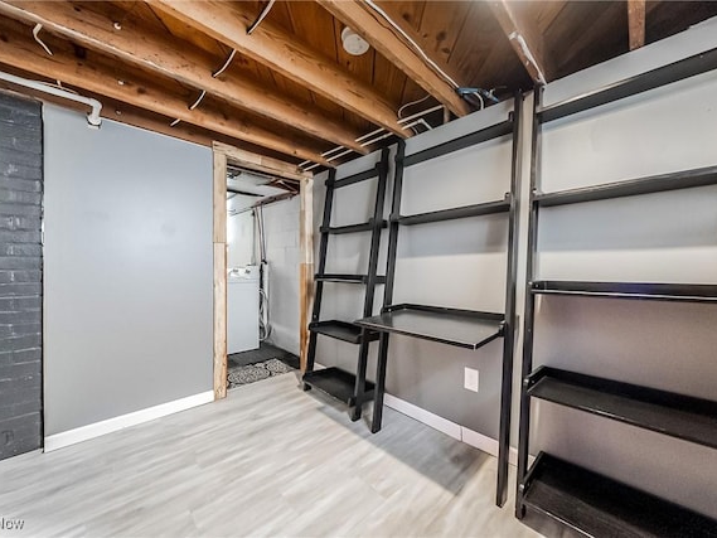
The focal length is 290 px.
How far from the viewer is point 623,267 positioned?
1.39 metres

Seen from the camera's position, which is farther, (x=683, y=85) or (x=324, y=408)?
(x=324, y=408)

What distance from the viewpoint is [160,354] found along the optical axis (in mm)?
2275

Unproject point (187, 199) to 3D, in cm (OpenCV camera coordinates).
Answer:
(-141, -57, 240)

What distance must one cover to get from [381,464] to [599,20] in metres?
2.63

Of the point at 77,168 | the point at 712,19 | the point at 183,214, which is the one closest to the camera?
the point at 712,19

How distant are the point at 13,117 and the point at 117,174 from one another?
0.54 metres

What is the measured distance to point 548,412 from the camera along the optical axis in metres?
1.61

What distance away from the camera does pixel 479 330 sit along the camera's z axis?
157 centimetres

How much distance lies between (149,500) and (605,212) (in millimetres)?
2701

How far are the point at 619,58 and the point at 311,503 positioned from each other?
266cm

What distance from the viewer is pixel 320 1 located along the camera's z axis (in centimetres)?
114

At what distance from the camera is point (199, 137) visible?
2.51m

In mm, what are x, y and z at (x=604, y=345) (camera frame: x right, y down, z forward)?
(1195, 374, 1432)

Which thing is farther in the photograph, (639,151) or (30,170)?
(30,170)

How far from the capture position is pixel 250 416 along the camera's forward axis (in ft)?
7.52

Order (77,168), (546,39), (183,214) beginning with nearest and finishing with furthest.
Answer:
(546,39) → (77,168) → (183,214)

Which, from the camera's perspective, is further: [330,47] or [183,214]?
[183,214]

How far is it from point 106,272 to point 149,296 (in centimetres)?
31

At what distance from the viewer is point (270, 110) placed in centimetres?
199

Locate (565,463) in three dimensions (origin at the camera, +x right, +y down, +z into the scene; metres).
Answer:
(1.09, 1.03, 1.55)

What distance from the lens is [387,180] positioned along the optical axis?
8.13ft

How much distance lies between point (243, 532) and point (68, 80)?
2.54 m
